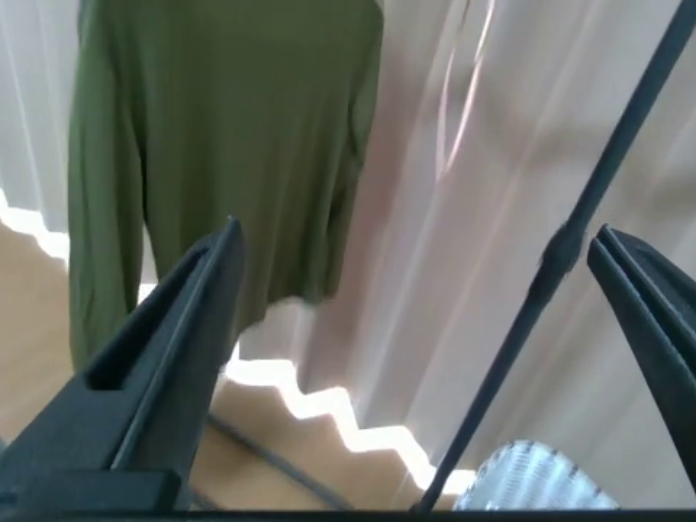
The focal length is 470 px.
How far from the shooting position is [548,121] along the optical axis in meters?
0.641

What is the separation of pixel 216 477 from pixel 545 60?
93.8 cm

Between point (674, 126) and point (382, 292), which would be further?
point (382, 292)

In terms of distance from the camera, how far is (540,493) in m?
0.653

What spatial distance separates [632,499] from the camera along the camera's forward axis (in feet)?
3.194

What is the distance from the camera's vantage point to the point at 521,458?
0.677 metres

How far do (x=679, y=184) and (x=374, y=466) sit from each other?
2.616 ft

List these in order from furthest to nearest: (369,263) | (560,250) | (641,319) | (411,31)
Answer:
(369,263), (411,31), (560,250), (641,319)

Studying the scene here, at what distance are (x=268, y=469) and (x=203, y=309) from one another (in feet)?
3.182

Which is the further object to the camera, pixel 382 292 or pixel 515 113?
pixel 382 292

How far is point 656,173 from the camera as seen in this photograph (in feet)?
2.065

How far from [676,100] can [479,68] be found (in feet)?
0.852

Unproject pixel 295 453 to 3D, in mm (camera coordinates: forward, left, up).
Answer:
(1019, 111, -411)

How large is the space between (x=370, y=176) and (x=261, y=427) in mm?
611

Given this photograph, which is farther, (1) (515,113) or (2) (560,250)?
(1) (515,113)

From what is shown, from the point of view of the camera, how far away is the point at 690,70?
1.818 ft

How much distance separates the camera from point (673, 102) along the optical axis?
1.898 feet

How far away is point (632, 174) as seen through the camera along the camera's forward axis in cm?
64.4

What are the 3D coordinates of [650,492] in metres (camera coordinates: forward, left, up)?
(0.950, -0.647, -0.496)

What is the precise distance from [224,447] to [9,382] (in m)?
0.489

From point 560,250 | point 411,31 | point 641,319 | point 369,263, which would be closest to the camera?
point 641,319

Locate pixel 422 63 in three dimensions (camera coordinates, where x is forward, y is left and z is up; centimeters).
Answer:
(66.5, -10.7, 28.3)

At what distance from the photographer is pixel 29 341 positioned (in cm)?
114.1
